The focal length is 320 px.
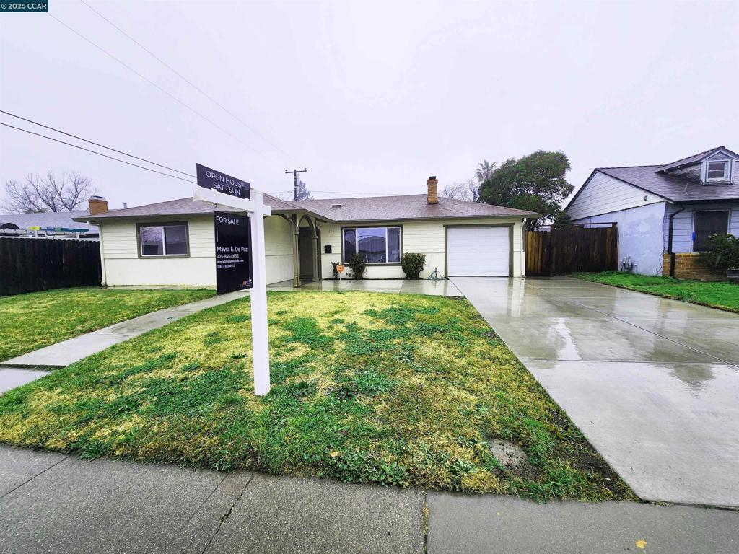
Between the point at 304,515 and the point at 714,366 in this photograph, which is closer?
the point at 304,515

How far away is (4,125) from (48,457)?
10445 mm

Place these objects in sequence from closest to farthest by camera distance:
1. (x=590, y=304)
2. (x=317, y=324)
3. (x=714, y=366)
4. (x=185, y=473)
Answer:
(x=185, y=473)
(x=714, y=366)
(x=317, y=324)
(x=590, y=304)

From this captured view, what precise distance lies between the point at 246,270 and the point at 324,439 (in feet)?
4.94

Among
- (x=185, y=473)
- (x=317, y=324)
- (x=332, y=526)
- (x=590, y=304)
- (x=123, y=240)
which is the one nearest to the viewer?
(x=332, y=526)

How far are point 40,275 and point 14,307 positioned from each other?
414cm

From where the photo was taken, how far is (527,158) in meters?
22.7

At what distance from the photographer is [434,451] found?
1.99 m

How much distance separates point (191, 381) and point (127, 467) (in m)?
1.17

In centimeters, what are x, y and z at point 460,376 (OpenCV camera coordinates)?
(89, 98, 310)

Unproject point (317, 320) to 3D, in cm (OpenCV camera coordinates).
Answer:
(-89, 75, 542)

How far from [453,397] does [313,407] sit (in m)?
1.18

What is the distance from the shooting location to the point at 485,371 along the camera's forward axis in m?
3.22

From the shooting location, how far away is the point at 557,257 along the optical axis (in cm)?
1355

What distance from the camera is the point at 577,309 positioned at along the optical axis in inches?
247

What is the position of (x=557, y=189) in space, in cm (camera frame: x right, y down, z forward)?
(1317, -614, 2208)

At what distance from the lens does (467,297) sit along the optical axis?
25.7ft

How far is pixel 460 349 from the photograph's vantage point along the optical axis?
154 inches

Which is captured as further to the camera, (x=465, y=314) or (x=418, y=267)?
(x=418, y=267)

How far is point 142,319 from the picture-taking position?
19.4 ft

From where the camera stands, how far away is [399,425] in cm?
229

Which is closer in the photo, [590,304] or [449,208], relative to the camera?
[590,304]

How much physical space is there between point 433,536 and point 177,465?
1.57 m
